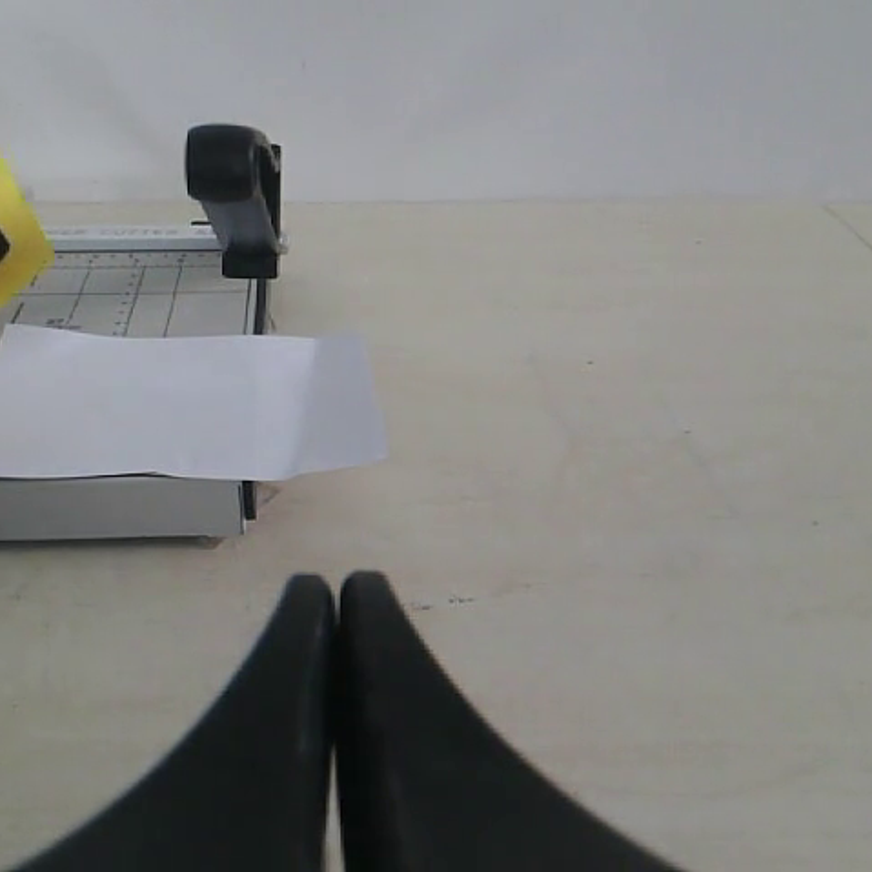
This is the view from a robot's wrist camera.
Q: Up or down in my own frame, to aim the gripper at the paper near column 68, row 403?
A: It's down.
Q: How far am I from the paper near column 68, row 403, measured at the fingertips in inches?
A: That's about 12.0 inches.
